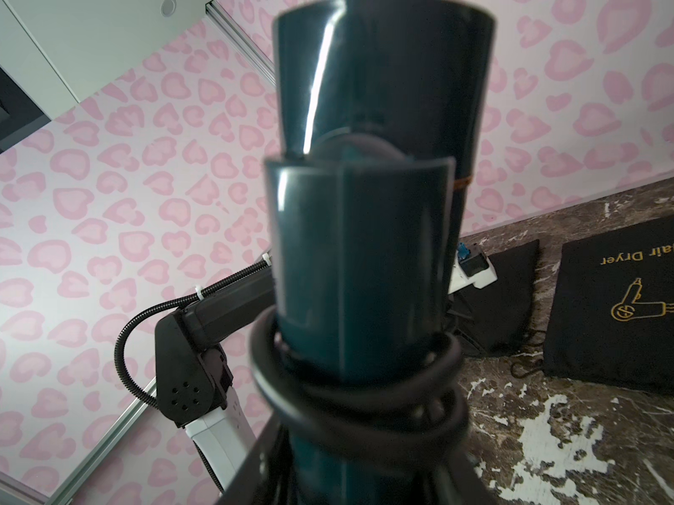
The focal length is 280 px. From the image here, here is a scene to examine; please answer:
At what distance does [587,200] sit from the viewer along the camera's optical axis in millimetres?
536

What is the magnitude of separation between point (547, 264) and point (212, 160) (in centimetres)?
82.4

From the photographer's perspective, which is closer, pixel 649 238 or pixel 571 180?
pixel 649 238

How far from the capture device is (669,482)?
242mm

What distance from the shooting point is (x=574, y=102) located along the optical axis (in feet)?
1.55

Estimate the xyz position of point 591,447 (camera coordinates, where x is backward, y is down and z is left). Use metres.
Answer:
(-0.299, 0.202, -0.283)

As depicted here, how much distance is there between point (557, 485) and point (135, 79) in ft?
3.61

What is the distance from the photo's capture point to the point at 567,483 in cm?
29.7

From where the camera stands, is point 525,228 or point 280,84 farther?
point 525,228

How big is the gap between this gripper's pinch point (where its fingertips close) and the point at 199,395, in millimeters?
321

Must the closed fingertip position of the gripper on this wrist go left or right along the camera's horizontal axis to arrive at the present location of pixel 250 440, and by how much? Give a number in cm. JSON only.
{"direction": "left", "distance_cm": 12.2}

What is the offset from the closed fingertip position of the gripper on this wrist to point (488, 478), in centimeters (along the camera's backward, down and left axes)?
(-26.7, 22.7, -19.5)

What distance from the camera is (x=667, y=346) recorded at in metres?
0.30

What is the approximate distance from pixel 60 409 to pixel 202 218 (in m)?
0.47

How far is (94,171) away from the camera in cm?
69.3

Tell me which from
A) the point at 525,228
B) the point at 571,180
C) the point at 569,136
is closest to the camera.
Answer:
the point at 569,136

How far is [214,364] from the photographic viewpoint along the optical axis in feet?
1.22

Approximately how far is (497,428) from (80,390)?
0.81 metres

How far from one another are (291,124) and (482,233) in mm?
804

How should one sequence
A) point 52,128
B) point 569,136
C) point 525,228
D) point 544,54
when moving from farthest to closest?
1. point 52,128
2. point 525,228
3. point 569,136
4. point 544,54

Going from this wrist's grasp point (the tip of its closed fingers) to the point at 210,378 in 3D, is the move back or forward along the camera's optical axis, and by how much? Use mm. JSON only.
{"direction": "forward", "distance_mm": 254}

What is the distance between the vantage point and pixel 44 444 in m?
0.60

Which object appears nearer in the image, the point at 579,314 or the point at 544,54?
the point at 579,314

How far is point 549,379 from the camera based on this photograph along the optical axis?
37.8cm

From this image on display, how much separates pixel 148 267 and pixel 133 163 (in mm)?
243

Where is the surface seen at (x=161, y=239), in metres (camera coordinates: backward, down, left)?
(-0.722, -0.030, 0.433)

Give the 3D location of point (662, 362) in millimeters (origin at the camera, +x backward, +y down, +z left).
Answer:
(-291, 112, -356)
